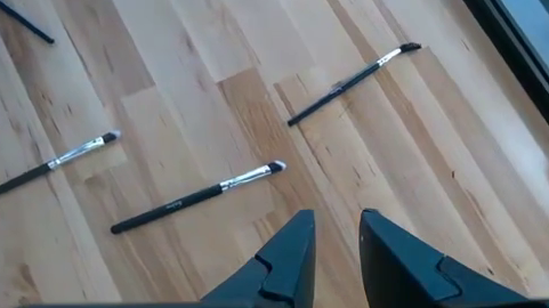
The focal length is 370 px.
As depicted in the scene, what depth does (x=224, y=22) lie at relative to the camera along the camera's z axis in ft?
1.108

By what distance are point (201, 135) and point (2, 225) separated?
0.492ft

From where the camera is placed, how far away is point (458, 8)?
0.373 metres

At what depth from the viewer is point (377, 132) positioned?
324 mm

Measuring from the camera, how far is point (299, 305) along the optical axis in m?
0.065

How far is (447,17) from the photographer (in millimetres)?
368

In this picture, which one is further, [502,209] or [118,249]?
[502,209]

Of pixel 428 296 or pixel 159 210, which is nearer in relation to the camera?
pixel 428 296

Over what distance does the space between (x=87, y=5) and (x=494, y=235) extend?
0.406m

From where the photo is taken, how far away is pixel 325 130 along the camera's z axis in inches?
12.58

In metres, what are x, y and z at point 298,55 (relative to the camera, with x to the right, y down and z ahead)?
(0.023, -0.090, 0.337)

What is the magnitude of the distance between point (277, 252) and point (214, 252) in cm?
21.9

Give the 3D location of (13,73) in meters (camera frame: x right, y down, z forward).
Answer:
(-0.202, -0.062, 0.305)

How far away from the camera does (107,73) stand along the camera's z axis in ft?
1.027

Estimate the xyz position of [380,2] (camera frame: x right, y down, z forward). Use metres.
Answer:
(0.107, -0.152, 0.364)

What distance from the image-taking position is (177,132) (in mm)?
305

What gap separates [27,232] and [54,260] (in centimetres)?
2.8

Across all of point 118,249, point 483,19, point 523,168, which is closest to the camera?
point 118,249

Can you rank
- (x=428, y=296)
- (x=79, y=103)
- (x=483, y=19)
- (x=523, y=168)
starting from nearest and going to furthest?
1. (x=428, y=296)
2. (x=79, y=103)
3. (x=523, y=168)
4. (x=483, y=19)

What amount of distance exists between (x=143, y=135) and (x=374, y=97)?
202 millimetres

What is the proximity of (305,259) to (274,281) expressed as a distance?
0.038ft

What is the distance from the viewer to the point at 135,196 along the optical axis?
288 millimetres

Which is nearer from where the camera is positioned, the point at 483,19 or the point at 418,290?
the point at 418,290
